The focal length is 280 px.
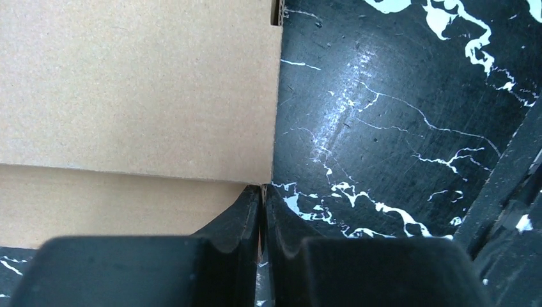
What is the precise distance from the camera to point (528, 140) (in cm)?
17.8

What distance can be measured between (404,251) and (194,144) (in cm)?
9.5

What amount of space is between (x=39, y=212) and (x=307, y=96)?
0.179 meters

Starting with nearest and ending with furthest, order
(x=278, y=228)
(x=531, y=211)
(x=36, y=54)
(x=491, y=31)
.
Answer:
(x=278, y=228) < (x=36, y=54) < (x=491, y=31) < (x=531, y=211)

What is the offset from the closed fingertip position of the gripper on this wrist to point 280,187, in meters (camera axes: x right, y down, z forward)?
(0.011, 0.002, 0.027)

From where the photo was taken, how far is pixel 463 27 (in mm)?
162

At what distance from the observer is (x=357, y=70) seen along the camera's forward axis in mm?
165

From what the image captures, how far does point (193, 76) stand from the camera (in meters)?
0.109

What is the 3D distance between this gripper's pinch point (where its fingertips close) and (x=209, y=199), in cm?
3.8

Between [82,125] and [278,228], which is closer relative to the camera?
[278,228]

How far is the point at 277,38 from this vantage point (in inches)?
4.22

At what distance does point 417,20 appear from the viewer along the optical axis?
0.161 m

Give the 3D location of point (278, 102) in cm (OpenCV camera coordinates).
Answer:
(0.8, -3.3, 16.8)

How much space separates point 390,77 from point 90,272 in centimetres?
17.6

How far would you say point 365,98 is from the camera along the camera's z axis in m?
0.168

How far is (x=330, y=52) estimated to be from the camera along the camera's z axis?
0.537 feet

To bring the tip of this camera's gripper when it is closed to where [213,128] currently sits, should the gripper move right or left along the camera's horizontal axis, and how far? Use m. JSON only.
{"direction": "left", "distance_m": 0.019}

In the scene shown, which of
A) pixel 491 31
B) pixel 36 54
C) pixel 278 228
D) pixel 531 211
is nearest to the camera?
pixel 278 228

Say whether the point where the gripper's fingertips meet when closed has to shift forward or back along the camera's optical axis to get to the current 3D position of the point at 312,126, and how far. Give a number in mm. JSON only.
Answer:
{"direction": "forward", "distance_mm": 21}

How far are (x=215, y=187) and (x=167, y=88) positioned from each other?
7.5 cm

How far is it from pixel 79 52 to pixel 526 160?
0.264m

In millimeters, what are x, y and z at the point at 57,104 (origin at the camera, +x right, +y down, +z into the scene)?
(-83, -21, 109)

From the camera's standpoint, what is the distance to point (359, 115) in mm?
170

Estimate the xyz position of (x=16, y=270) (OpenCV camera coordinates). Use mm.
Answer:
(-168, 77, 184)

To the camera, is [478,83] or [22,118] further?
[478,83]

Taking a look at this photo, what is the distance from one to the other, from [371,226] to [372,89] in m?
0.088

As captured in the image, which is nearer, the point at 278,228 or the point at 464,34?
the point at 278,228
